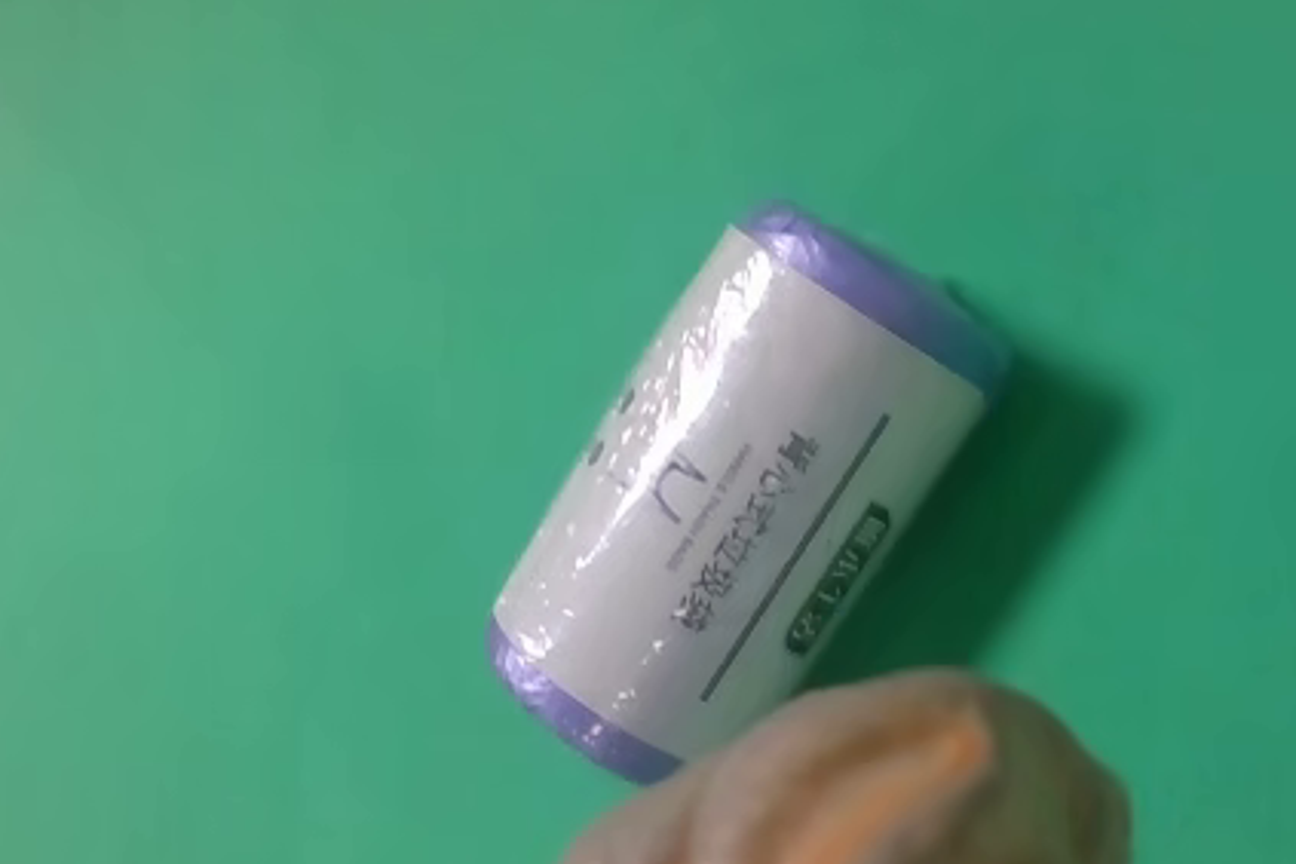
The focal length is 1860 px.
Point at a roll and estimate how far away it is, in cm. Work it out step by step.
Position in the image: (776, 439)
Endpoints: (574, 743), (893, 263)
Size in pixels = √((893 − 574)² + (743 − 263)²) = 576 px
True size ≈ 11.3 cm
Distance from the camera = focal length × true size ÷ size in pixels = 1860 × 11.3 ÷ 576 = 36.5 cm
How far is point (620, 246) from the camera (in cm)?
49.1
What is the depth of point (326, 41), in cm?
60.9
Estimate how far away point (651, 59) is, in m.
0.507
